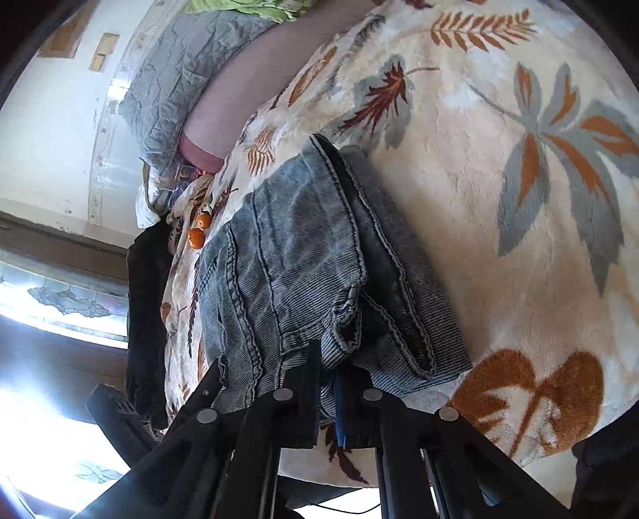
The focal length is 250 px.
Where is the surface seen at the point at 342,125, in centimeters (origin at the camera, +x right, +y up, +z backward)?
(2.0, 16.3, -21.9)

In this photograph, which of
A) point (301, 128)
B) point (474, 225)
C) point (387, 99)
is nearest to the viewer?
point (474, 225)

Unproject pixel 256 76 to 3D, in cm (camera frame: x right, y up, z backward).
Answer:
(-16.5, 50.2, -42.5)

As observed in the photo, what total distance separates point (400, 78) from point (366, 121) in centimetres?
6.5

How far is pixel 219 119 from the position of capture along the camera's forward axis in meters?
0.511

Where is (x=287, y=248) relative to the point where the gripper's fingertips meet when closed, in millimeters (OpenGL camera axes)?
(-24, 57, -24)

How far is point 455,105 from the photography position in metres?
0.125

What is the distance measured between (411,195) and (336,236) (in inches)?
2.34

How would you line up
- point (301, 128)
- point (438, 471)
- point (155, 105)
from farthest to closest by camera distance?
point (155, 105) > point (301, 128) > point (438, 471)

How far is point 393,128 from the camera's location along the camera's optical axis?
0.555 ft

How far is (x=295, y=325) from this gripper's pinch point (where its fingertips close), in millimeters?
23

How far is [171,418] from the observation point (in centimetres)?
45.4

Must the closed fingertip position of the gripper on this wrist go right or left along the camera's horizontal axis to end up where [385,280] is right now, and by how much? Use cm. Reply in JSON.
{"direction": "right", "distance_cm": 2.9}

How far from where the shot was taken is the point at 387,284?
0.386 feet

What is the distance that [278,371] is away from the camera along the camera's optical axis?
140mm

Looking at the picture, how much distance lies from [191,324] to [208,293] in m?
0.260

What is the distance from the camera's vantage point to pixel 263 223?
0.174 meters

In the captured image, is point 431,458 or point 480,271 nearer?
point 431,458

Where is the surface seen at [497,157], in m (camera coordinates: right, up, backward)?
(0.100, 0.071, -0.101)

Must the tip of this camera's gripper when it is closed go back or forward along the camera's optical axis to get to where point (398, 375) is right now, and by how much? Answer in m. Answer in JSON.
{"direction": "back", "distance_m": 0.028}

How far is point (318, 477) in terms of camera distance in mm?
158

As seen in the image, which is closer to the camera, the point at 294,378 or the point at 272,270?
the point at 294,378

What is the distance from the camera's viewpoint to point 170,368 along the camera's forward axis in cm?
49.5

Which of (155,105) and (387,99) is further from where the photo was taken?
(155,105)

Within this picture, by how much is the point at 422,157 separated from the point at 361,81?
171 mm

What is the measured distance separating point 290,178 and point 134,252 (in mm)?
780

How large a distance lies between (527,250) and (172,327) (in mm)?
651
